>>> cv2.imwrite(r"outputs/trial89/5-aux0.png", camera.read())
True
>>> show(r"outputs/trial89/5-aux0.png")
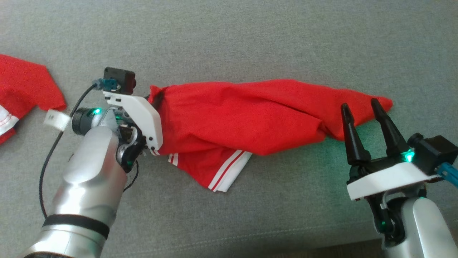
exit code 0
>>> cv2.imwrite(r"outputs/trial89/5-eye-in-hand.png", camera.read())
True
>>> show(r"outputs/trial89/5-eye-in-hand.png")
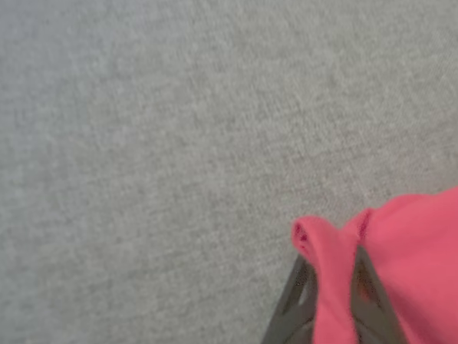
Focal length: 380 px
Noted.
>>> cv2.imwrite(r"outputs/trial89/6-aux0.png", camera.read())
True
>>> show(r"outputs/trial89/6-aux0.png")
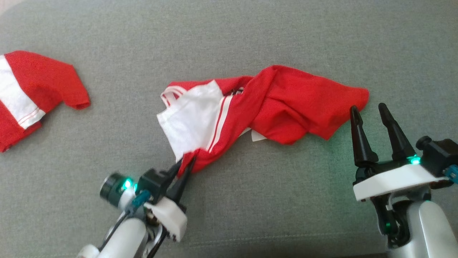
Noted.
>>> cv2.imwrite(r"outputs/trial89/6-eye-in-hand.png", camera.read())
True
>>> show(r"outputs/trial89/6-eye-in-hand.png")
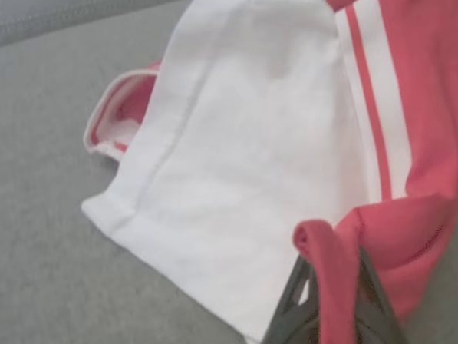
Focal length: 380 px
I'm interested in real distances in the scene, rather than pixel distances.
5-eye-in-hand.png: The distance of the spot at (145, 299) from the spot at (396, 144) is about 8.4 centimeters.
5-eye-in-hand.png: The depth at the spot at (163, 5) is 14.8 centimeters.
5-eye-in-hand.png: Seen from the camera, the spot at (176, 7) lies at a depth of 14.8 centimeters.
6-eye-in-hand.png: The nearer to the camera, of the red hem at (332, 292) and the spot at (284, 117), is the red hem at (332, 292).
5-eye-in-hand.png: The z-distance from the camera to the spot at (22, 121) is 12.8 centimeters.
